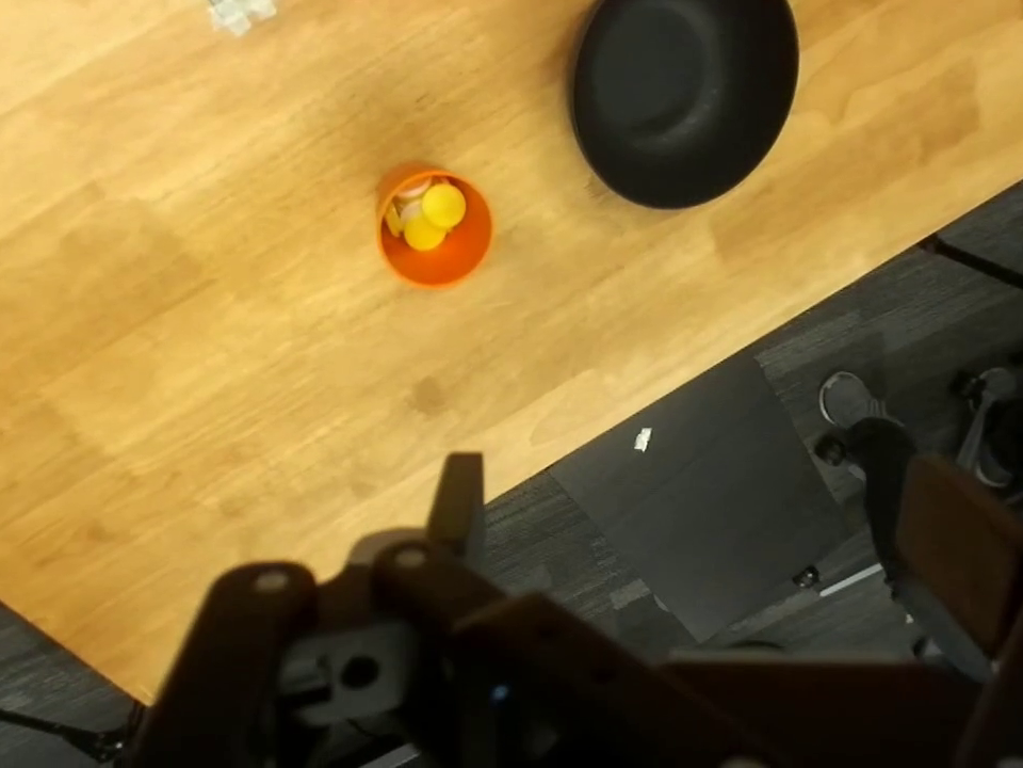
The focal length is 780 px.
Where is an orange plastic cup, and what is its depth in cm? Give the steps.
Position in the image: (437, 268)
Endpoints: (431, 287), (438, 168)
Size in pixels = sqrt((438 - 431)^2 + (287 - 168)^2) = 119 px
True size ≈ 8.5 cm
Depth = focal length * true size / size in pixels = 780 * 8.5 / 119 = 55.7 cm
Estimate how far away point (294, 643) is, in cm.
10.1
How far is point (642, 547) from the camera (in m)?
1.15
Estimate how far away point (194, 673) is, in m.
0.09
